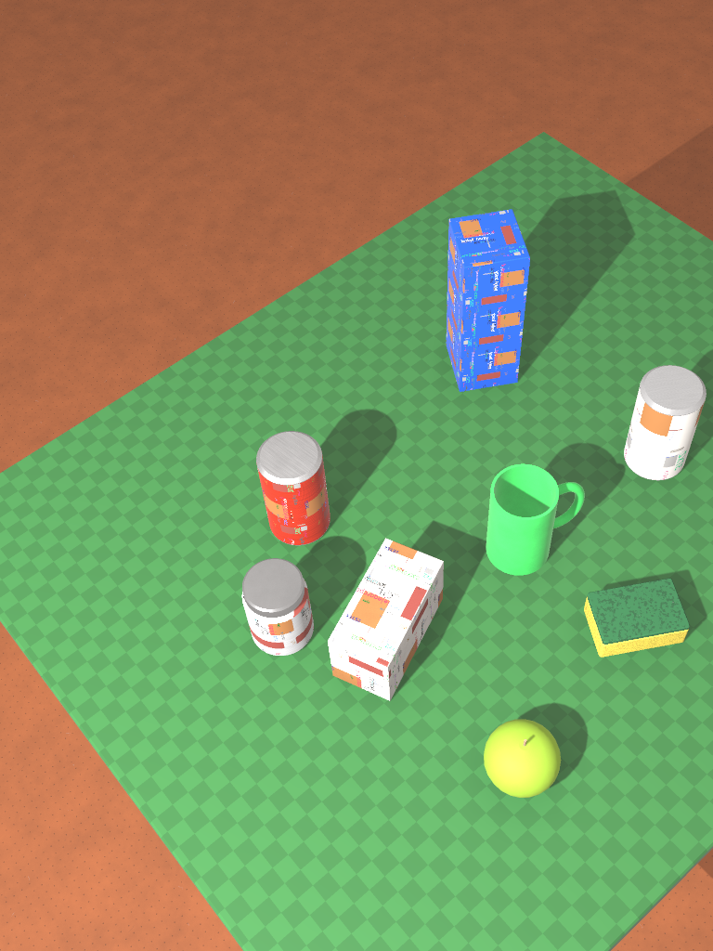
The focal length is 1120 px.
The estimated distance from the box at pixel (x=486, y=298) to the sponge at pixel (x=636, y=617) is 36.3 cm.
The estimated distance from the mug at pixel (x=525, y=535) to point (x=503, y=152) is 209.8 cm.
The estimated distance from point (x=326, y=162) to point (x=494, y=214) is 190.3 cm.
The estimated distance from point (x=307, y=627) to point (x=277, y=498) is 13.2 cm.
